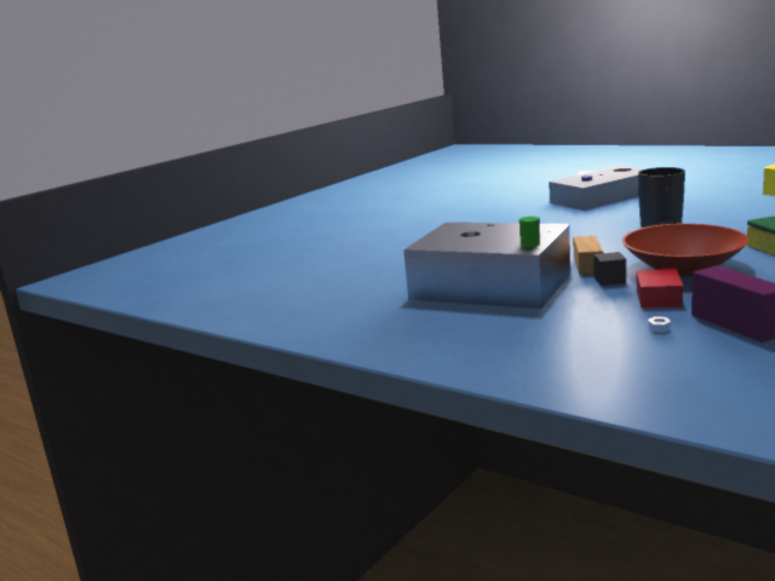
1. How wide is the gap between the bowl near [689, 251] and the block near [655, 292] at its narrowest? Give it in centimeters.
1.1
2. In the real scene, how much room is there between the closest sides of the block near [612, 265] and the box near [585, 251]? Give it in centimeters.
1.1
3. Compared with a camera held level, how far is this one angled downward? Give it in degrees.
19
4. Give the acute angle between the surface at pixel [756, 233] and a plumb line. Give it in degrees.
1
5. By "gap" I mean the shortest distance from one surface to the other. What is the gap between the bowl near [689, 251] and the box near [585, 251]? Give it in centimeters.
2.1
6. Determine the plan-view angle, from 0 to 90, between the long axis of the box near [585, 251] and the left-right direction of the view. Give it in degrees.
83
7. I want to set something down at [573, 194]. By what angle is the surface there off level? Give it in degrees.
90
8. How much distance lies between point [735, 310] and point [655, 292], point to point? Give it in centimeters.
8.6
